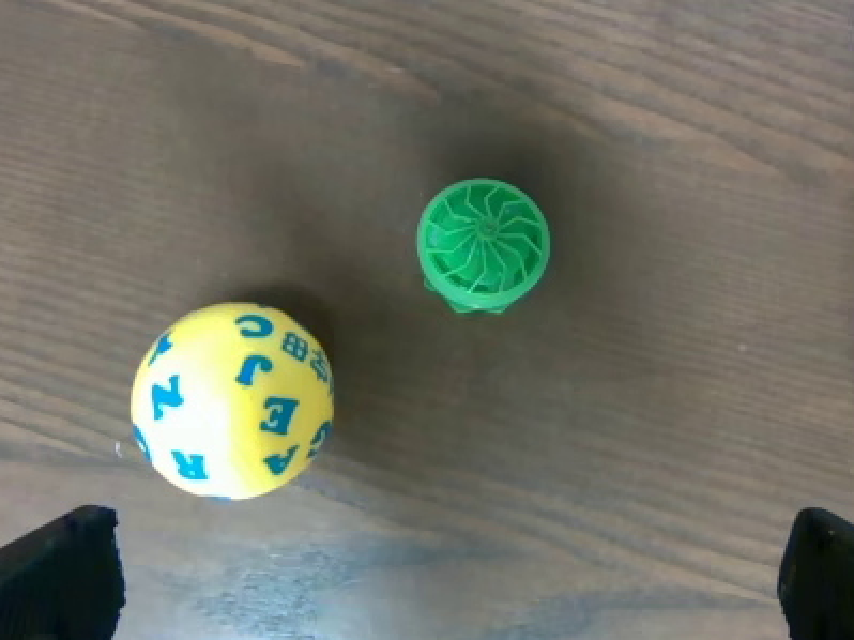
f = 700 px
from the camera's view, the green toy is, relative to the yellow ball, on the right.
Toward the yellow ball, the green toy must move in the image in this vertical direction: down.
